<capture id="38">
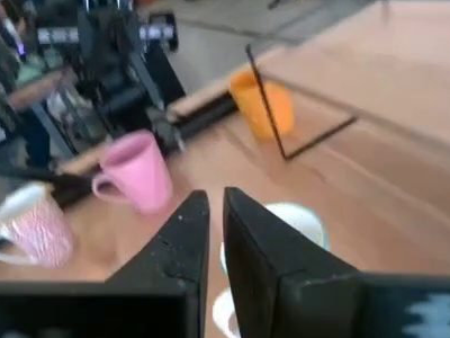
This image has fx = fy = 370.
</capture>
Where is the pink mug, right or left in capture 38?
left
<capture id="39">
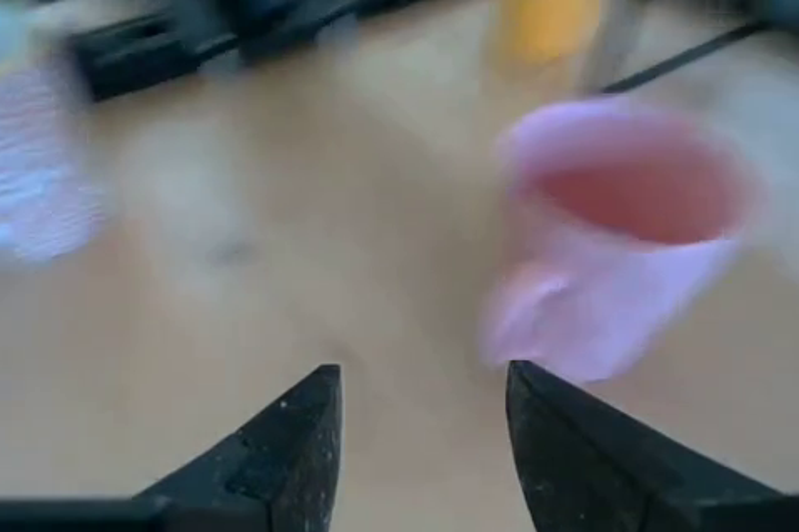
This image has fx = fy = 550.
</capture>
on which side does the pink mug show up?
right
